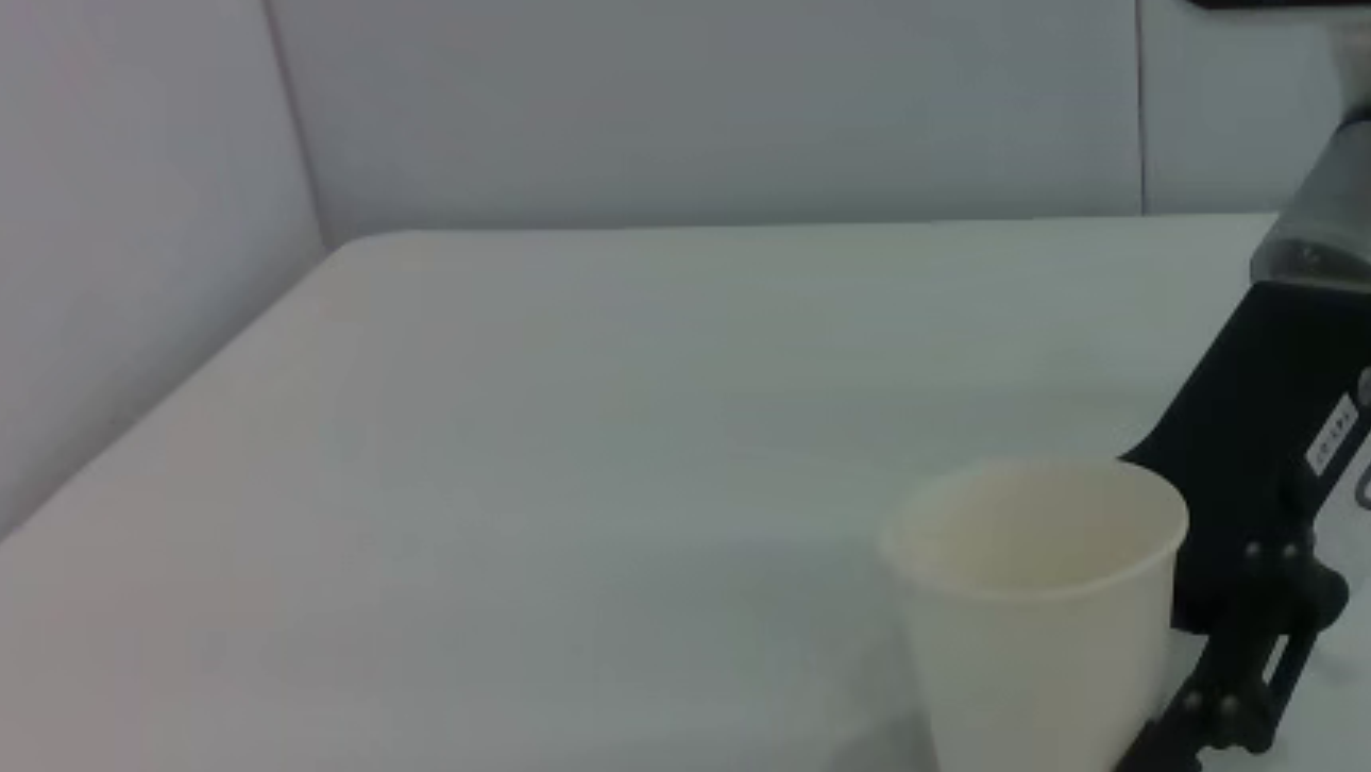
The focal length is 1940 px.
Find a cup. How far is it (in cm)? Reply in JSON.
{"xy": [1028, 655], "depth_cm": 42.9}
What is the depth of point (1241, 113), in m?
0.851
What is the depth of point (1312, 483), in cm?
46.6
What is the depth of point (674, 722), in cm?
53.6
